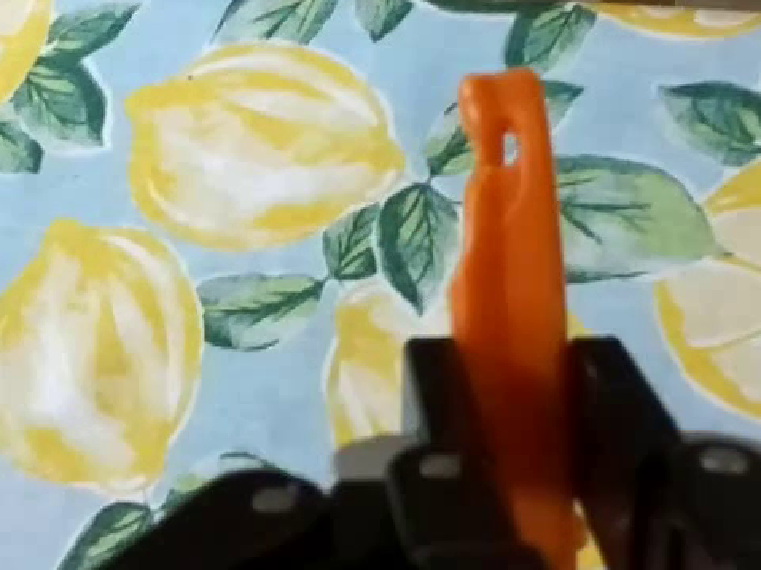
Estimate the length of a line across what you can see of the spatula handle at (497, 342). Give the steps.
True size ≈ 1.6 cm
Edges: (455, 346), (568, 338)
Apparent size = sqrt((568 - 455)^2 + (346 - 338)^2) = 113 px
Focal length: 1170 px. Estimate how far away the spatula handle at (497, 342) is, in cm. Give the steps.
Depth = focal length * true size / apparent size = 1170 * 1.6 / 113 = 16.6 cm
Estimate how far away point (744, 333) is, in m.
0.269
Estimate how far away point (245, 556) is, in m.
0.110
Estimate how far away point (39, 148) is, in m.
0.362
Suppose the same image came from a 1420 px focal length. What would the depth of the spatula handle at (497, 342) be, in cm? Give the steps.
Depth = focal length * true size / apparent size = 1420 * 1.6 / 113 = 20.1 cm
